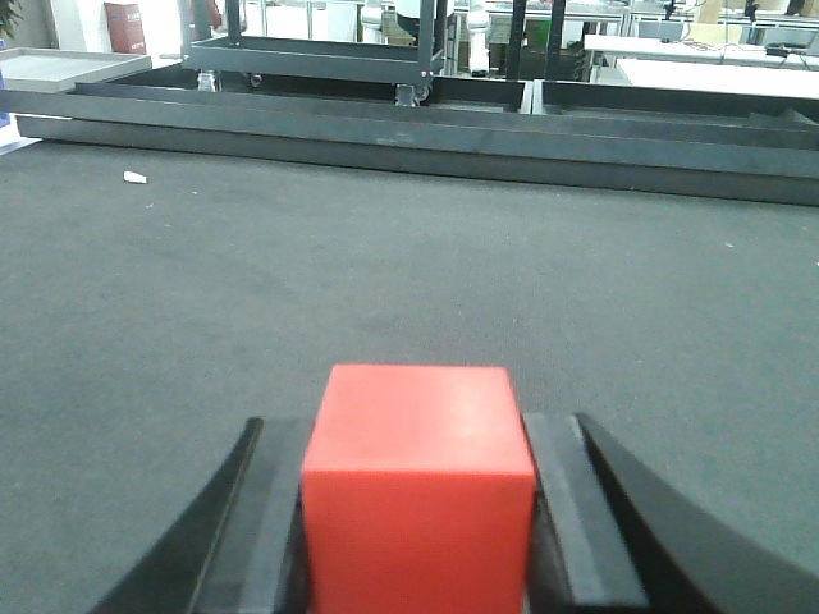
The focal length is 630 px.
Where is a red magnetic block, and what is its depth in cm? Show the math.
Location: (419, 470)
Endpoints: (302, 489), (532, 489)
Apparent span = 532 - 302 = 230 px
Actual span ≈ 3.3 cm
Depth = focal length * actual span / apparent span = 630 * 3.3 / 230 = 9.0 cm
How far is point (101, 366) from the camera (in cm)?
50.9
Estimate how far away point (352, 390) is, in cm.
11.2
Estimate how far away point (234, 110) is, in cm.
97.9
